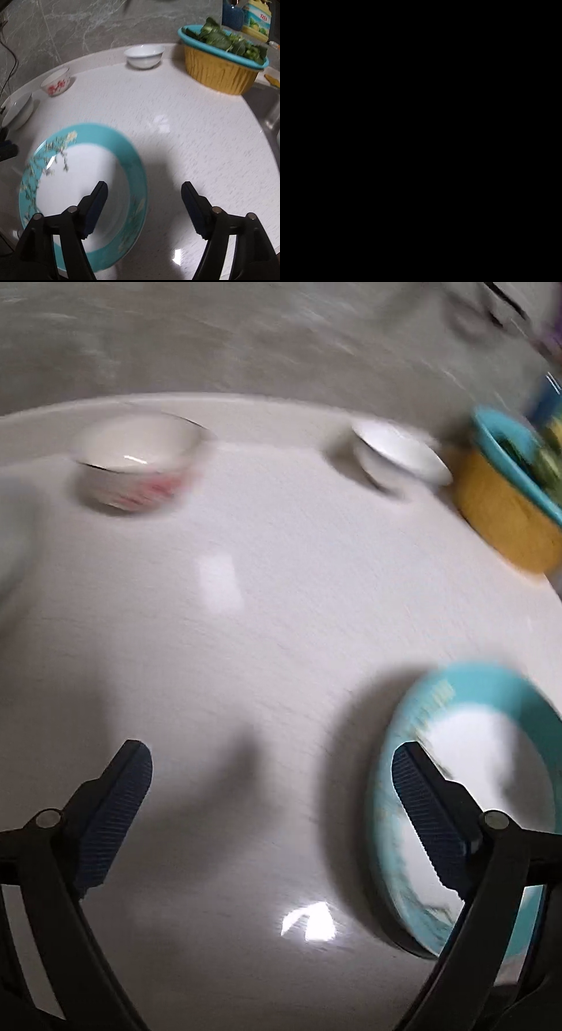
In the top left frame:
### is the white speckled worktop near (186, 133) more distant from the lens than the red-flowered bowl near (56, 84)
No.

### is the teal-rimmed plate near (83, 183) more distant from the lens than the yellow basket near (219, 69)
No.

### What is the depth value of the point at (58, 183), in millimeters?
187 mm.

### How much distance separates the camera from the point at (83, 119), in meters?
0.267 m.

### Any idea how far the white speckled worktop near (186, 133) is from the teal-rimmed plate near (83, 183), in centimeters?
18.6 cm.

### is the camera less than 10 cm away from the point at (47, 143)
No.

